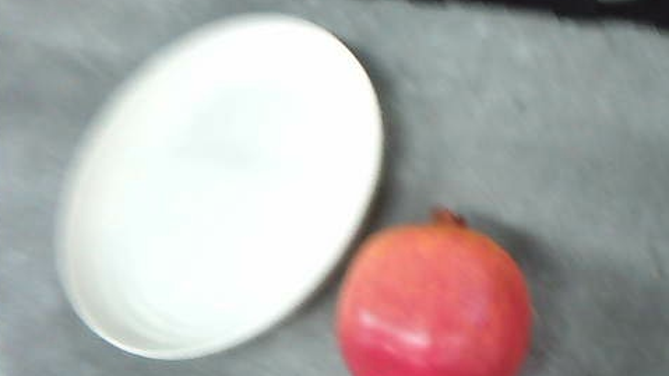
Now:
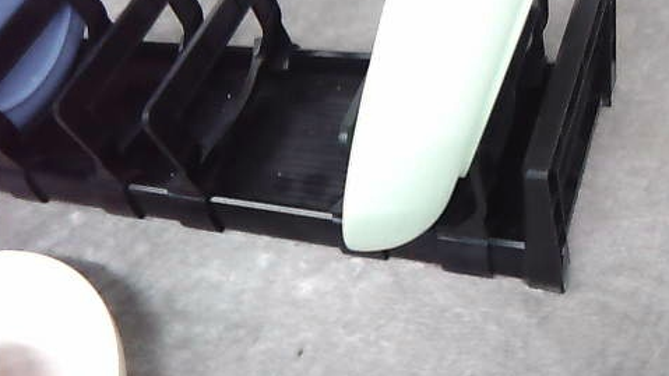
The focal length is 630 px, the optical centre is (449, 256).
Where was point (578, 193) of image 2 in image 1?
out of view
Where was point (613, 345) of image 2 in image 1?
out of view
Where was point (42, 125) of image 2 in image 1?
out of view
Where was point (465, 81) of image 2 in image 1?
out of view
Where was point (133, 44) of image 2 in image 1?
out of view
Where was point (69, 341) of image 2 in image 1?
[321, 99]
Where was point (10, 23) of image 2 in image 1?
out of view
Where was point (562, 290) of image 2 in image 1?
out of view
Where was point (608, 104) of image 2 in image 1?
out of view
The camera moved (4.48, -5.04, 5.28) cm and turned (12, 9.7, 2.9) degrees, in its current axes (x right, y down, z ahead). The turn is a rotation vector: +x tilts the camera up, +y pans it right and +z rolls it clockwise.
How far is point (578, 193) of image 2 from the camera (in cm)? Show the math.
In image 1: out of view, so can't triangulate
Estimated depth: about 29.1 cm
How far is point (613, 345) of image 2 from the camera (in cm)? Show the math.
In image 1: out of view, so can't triangulate
Estimated depth: about 25.0 cm
